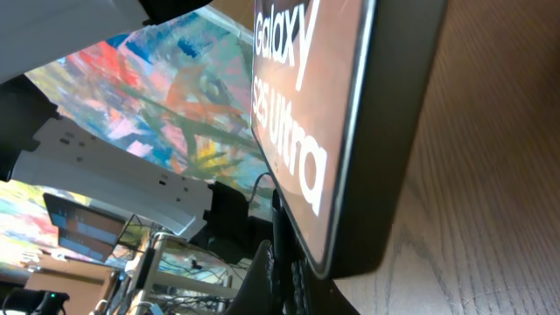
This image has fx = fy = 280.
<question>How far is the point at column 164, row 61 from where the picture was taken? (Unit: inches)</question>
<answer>35.6 inches.</answer>
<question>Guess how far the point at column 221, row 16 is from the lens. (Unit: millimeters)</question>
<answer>748 millimeters.</answer>
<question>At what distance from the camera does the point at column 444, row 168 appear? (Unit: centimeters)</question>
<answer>28.7 centimeters.</answer>
